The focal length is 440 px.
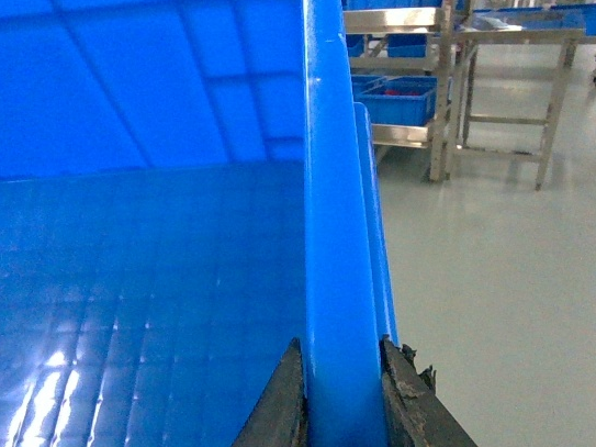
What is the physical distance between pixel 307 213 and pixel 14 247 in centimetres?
29.0

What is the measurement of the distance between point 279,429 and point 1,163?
357 millimetres

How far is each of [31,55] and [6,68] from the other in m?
0.021

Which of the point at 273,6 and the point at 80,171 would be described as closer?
the point at 273,6

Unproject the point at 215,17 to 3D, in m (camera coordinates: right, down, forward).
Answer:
(-0.043, -0.107, 0.235)

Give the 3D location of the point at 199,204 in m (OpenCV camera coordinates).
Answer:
(-0.070, -0.013, 0.316)

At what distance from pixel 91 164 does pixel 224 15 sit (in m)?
0.167

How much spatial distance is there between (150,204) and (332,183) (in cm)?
23.5

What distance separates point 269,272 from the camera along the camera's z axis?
0.921ft

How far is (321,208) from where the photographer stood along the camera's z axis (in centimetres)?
11.1

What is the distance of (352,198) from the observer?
4.43 inches

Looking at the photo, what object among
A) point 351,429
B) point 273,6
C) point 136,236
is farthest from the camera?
point 136,236

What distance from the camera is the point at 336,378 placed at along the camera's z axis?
0.086 meters

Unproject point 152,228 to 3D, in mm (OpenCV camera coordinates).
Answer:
(-102, 4, 311)

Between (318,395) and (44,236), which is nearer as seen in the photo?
(318,395)

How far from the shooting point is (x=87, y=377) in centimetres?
25.6

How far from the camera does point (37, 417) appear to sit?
245 millimetres

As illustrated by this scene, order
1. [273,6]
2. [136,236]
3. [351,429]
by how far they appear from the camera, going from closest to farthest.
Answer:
1. [351,429]
2. [273,6]
3. [136,236]

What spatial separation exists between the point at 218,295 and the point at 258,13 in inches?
6.38

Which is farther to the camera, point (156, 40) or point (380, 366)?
point (156, 40)

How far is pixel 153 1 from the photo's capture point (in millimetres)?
229

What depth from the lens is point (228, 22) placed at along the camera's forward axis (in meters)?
0.237

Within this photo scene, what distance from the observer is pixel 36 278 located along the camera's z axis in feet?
0.981
